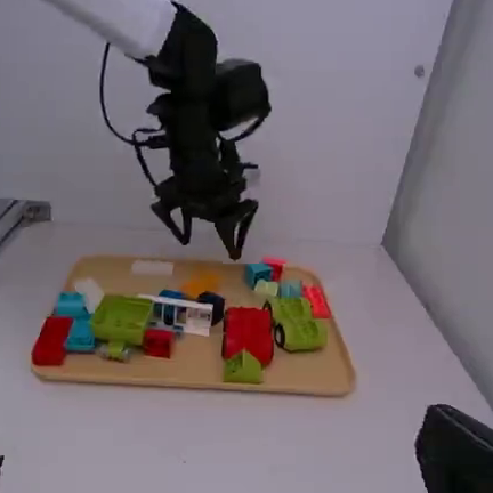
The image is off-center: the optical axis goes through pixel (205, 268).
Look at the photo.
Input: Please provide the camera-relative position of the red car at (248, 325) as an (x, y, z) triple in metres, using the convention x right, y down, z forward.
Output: (0.053, 0.071, 0.561)
